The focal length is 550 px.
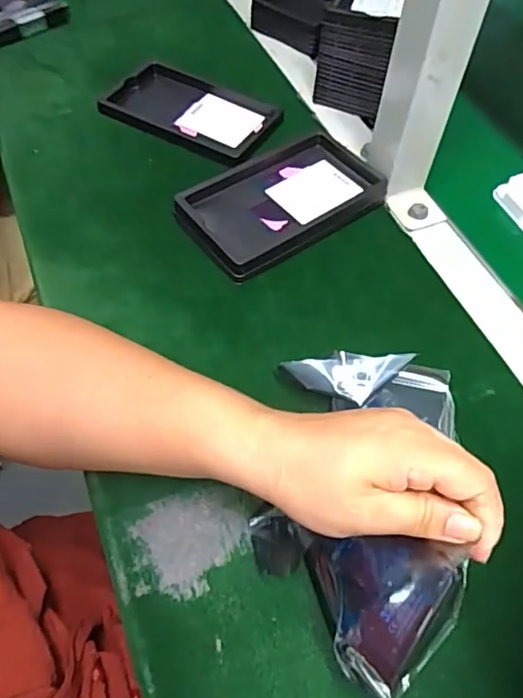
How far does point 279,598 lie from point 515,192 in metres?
0.398

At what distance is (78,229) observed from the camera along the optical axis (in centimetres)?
45.6

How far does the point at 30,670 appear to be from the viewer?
0.256 metres

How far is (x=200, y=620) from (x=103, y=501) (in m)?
0.089

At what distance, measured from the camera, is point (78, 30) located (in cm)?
63.2

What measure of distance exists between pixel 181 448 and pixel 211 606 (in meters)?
0.094

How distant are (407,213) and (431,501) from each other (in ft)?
0.982

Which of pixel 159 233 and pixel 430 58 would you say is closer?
pixel 430 58

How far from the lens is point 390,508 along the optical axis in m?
0.247

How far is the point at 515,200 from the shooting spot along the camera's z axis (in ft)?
1.608

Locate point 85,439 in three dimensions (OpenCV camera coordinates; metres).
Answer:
(-0.094, 0.048, 0.296)

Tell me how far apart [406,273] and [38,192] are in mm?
319

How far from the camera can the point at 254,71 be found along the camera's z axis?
599 mm

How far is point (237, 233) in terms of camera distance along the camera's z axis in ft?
1.451

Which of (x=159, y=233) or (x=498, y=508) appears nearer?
(x=498, y=508)

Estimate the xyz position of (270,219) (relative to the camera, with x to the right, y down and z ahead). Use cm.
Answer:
(0.8, -10.8, 46.1)

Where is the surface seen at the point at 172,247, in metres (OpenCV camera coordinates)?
(-0.073, -0.083, 0.452)

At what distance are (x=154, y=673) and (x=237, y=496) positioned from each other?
0.102 metres

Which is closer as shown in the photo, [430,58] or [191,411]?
[191,411]

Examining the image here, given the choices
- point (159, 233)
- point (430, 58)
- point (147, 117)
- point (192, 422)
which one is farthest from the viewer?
point (147, 117)

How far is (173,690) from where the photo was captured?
0.281 m

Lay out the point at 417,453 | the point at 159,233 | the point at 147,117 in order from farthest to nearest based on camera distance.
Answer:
1. the point at 147,117
2. the point at 159,233
3. the point at 417,453

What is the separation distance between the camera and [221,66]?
23.48 inches
